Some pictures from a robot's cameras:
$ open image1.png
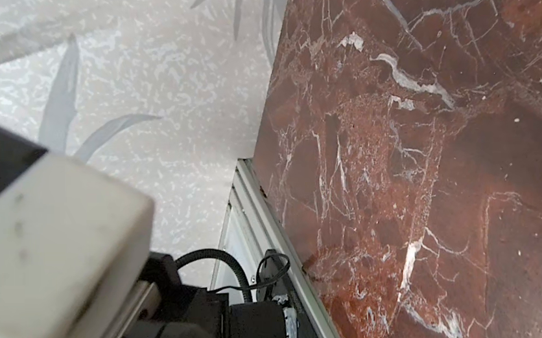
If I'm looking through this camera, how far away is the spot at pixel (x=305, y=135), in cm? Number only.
51.3
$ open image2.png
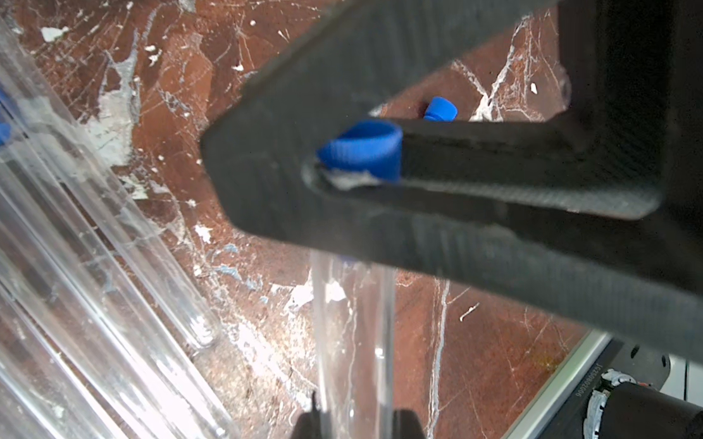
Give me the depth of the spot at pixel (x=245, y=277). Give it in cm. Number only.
19.3
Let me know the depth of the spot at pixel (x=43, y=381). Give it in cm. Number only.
15.6
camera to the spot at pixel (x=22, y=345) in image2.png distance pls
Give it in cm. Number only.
15.2
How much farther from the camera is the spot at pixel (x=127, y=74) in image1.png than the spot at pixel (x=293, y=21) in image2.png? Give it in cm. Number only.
46.3
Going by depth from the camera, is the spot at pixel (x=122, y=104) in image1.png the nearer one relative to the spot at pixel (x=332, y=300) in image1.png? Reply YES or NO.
NO
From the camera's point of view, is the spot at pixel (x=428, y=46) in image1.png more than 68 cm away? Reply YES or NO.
NO
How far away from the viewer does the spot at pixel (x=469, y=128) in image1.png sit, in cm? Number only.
26.4
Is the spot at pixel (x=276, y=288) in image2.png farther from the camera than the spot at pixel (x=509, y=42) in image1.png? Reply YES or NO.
NO
